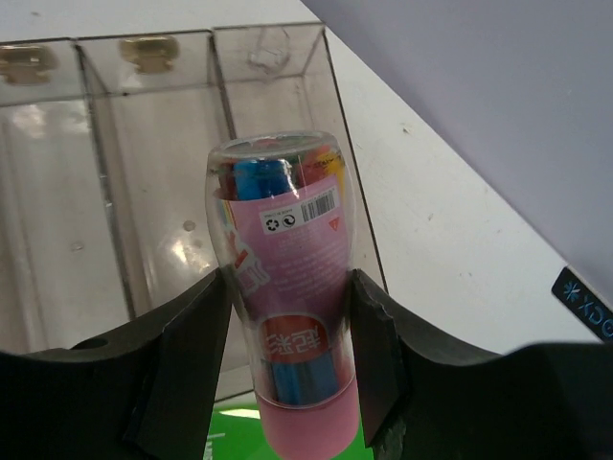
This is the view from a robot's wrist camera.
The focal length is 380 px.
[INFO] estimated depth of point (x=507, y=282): 35 cm.
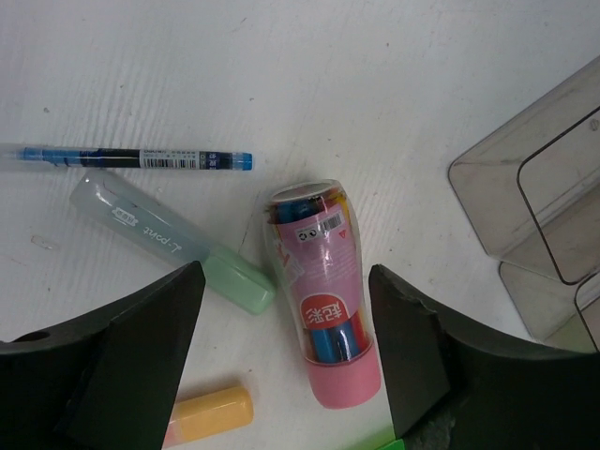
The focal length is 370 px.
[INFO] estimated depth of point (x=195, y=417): 21 cm.
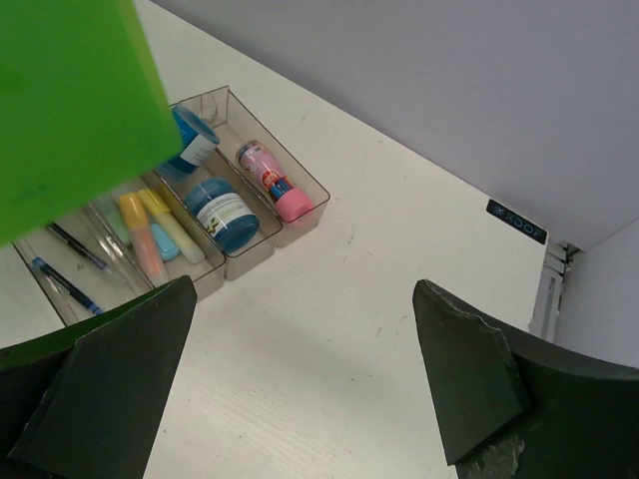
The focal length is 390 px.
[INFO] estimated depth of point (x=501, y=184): 65 cm.
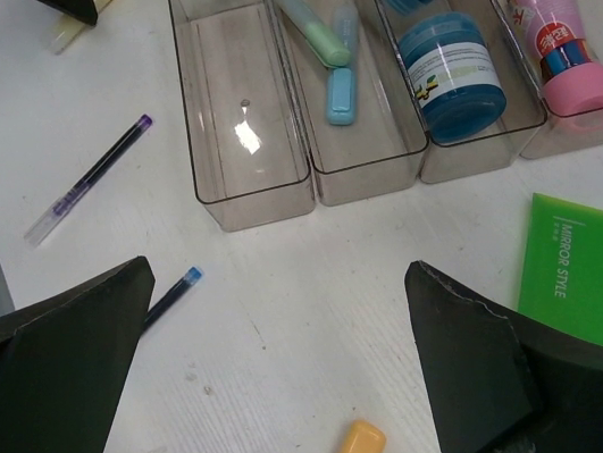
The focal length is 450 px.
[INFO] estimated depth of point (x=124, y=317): 13 cm.
